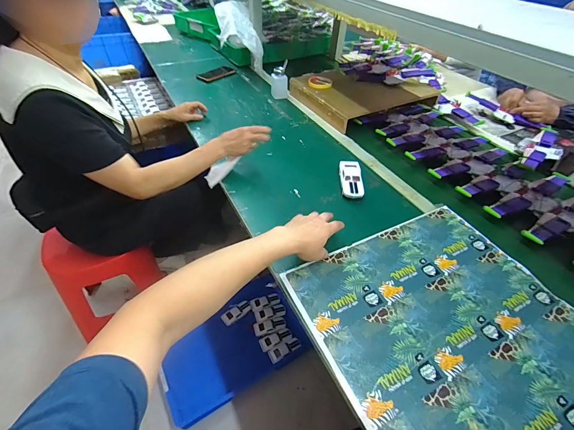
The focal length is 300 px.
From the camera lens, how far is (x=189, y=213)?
3.361ft

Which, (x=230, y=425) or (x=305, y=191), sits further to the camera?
(x=230, y=425)

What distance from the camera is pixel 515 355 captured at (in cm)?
49.6

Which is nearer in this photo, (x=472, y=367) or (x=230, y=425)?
(x=472, y=367)

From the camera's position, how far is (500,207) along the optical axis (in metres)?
0.724

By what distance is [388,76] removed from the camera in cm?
114.6

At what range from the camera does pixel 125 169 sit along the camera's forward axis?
678 mm

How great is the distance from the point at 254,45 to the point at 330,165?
666 millimetres

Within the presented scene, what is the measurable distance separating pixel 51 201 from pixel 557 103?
1.656 m

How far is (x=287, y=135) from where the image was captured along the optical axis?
97.8cm

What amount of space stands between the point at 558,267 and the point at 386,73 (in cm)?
85.6

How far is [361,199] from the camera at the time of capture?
0.745 meters

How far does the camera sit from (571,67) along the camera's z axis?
466 millimetres

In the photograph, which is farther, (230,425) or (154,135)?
(154,135)

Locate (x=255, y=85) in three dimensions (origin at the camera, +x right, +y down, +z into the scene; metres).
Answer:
(-0.132, -0.550, 1.256)

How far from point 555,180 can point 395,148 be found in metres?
0.431

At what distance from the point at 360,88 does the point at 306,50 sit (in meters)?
0.550

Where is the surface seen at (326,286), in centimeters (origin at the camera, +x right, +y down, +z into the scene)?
(7.7, 13.9, 57.8)

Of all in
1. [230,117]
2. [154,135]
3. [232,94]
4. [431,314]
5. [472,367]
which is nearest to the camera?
[472,367]

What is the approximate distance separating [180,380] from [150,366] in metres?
0.932

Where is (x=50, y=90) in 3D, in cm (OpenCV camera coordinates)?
(-46.3, -24.3, 58.1)

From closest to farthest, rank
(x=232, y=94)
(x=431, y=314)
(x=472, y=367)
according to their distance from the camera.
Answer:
(x=472, y=367), (x=431, y=314), (x=232, y=94)

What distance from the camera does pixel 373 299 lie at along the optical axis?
55.9cm
